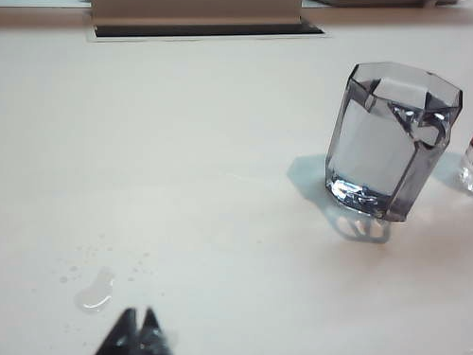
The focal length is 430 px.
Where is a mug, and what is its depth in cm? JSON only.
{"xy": [389, 140], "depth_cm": 29.8}
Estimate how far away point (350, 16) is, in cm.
82.0
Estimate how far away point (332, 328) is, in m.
0.264
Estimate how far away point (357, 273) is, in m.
0.302
